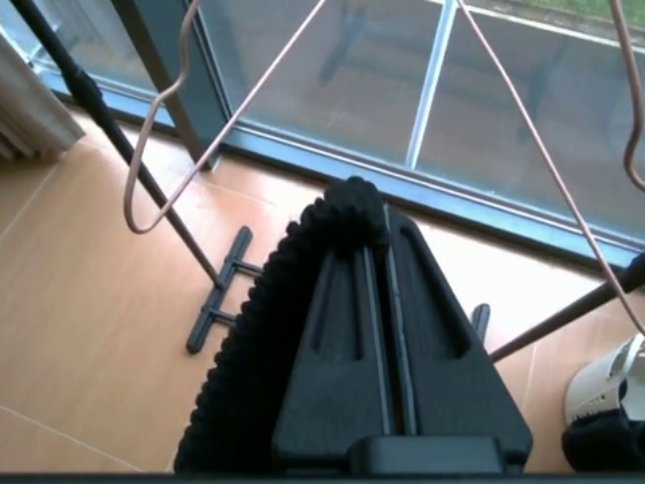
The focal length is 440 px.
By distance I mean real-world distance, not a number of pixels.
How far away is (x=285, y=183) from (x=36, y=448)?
100.9 cm

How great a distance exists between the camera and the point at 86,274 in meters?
1.340

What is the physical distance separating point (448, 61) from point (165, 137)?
3.350 feet

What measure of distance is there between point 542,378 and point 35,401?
1389 millimetres

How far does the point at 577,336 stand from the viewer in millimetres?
1225

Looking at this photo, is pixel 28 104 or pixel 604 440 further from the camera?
pixel 28 104

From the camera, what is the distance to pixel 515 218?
1340 millimetres

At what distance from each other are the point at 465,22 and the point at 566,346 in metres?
0.922

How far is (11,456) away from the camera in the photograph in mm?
1134

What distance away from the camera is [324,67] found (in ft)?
3.725

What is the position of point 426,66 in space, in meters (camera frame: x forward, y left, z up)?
(1.007, -0.245, 0.411)

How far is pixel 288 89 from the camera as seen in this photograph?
127.0cm

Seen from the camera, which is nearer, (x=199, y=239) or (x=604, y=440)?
(x=604, y=440)

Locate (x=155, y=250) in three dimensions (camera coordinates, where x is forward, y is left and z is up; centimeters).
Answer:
(136.9, 52.0, -2.8)

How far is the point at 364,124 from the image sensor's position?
50.39 inches

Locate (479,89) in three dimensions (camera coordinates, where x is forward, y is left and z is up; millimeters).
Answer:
(1005, -369, 359)

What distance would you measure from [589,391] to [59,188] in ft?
5.473

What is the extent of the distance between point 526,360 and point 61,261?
4.657 ft

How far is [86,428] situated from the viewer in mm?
1157

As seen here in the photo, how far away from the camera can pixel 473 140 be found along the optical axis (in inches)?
45.94
